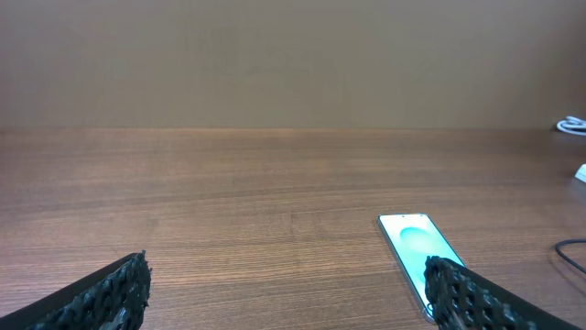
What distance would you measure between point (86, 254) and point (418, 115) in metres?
0.661

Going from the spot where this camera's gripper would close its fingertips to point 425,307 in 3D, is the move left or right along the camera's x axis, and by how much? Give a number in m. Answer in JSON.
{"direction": "right", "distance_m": 0.127}

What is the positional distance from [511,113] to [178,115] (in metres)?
0.774

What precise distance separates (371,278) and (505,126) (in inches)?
25.71

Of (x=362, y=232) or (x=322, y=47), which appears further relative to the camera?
(x=322, y=47)

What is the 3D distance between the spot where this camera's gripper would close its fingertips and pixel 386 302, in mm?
236

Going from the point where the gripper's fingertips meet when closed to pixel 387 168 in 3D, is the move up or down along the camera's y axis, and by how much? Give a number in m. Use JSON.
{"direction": "up", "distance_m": 0.030}

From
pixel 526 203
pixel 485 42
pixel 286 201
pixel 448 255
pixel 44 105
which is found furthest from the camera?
pixel 485 42

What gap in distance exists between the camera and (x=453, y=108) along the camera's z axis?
2.248 feet

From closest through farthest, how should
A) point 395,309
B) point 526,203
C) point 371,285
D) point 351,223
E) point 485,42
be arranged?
point 395,309
point 371,285
point 351,223
point 526,203
point 485,42

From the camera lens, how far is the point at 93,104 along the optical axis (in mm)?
560

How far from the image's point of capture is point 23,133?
0.540 m

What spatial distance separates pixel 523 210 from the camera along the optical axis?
0.437 m

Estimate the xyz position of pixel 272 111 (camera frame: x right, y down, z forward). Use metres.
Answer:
(-0.044, -0.114, 0.621)

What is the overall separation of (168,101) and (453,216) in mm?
535

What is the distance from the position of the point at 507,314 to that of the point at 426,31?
641 millimetres

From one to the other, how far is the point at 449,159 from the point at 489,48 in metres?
0.273

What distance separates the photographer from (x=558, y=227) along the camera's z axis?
1.332ft

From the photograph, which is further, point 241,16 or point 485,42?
point 485,42

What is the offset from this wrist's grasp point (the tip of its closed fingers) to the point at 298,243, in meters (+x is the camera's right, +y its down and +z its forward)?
(0.006, 0.057, 0.254)

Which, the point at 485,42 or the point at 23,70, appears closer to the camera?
the point at 23,70

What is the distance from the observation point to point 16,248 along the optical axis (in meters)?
0.315

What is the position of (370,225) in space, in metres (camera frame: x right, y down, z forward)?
(0.100, 0.078, 0.385)

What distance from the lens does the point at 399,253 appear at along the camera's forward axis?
33.7 cm

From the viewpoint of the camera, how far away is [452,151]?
0.597 m

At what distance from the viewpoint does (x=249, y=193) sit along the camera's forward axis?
16.86 inches

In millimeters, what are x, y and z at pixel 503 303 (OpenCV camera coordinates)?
(46, 30, 64)
